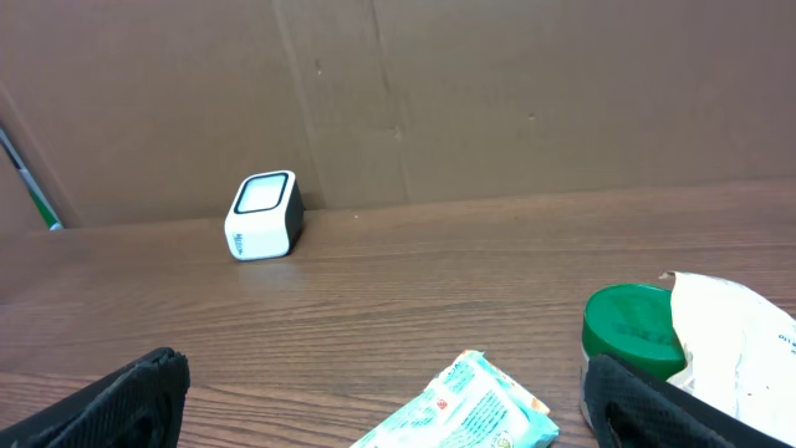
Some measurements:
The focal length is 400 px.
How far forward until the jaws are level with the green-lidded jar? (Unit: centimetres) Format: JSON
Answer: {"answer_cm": 10.8}
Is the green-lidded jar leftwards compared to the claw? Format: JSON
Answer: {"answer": false}
